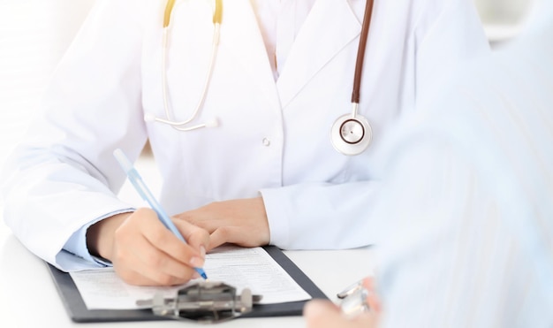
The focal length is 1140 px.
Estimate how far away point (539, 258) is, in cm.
68.5
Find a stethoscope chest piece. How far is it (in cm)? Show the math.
Position in the image: (351, 134)
Edge pixels: (332, 141), (370, 126)
Size in pixels = √((370 - 332)² + (141 - 126)²) = 41 px
Real size ≈ 4.6 cm
Depth = focal length × real size / size in pixels = 1140 × 4.6 / 41 = 127.9 cm
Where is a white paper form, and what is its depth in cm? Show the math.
Position in the image: (215, 269)
Edge pixels: (78, 288), (288, 274)
Size in pixels = √((288 - 78)² + (288 - 274)²) = 210 px
Real size ≈ 19.8 cm
Depth = focal length × real size / size in pixels = 1140 × 19.8 / 210 = 107.5 cm
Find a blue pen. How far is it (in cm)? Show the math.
Position in the image: (149, 197)
Edge pixels: (115, 149), (207, 278)
Size in pixels = √((207 - 115)² + (278 - 149)²) = 158 px
Real size ≈ 14.8 cm
Depth = focal length × real size / size in pixels = 1140 × 14.8 / 158 = 106.8 cm
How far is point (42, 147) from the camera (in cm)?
129.6
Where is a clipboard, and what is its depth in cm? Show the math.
Position in the image: (147, 315)
Edge pixels: (64, 304), (321, 291)
Size in pixels = √((321 - 64)² + (304 - 291)²) = 257 px
Real size ≈ 22.6 cm
Depth = focal length × real size / size in pixels = 1140 × 22.6 / 257 = 100.2 cm
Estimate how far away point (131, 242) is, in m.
1.076
